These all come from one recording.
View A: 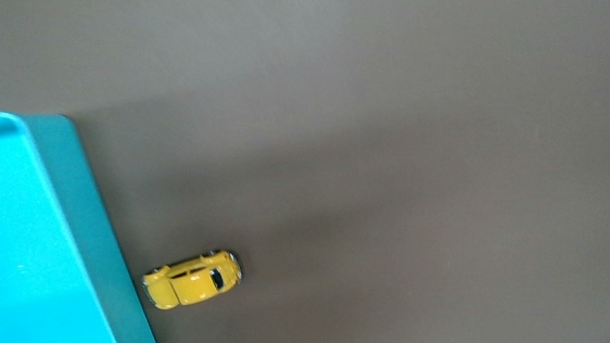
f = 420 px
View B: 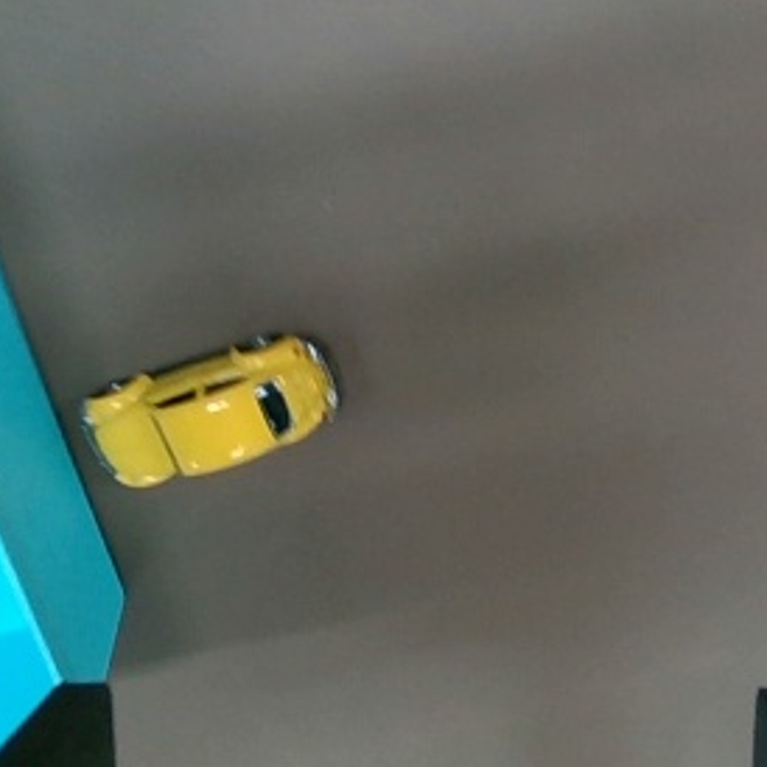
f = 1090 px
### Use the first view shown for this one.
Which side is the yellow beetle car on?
Left

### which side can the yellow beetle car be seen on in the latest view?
Left

